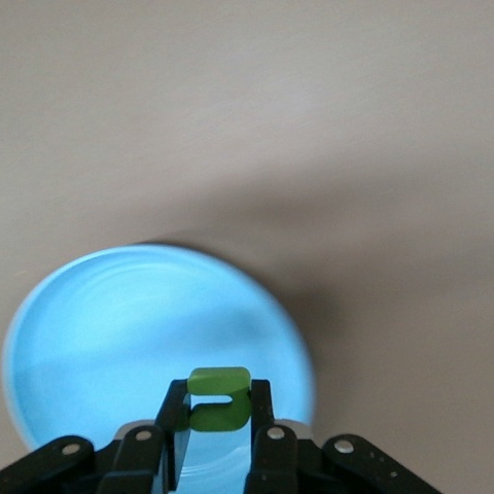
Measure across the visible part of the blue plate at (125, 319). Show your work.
True size ≈ 18.5 cm
Edges: (3, 360), (293, 325)
Size in the image = √((293 - 3)² + (360 - 325)²) = 292 px
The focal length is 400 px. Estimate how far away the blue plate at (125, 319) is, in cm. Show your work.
Depth = focal length × true size / size in the image = 400 × 18.5 / 292 = 25.3 cm
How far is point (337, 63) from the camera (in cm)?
22.4
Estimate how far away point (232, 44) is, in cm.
22.5
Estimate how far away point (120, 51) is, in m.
0.229
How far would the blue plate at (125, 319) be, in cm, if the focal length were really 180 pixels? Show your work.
Depth = focal length × true size / size in the image = 180 × 18.5 / 292 = 11.4 cm
